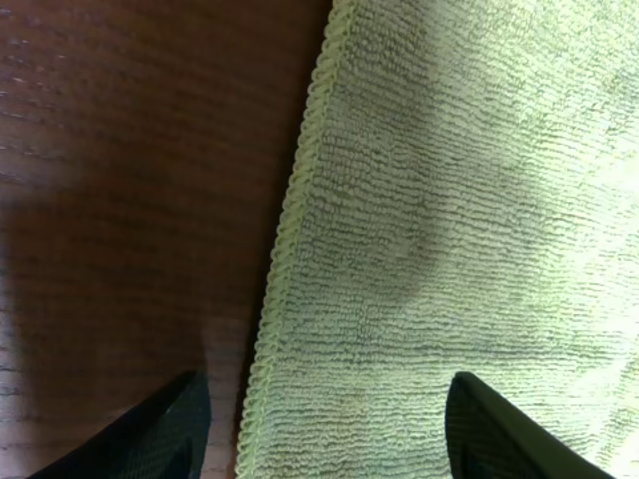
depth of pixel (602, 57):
13.4 centimetres.
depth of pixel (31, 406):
8.8 centimetres.
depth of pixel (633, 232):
16.1 centimetres.
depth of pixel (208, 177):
9.3 centimetres.
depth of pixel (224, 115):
9.2 centimetres.
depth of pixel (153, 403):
7.5 centimetres.
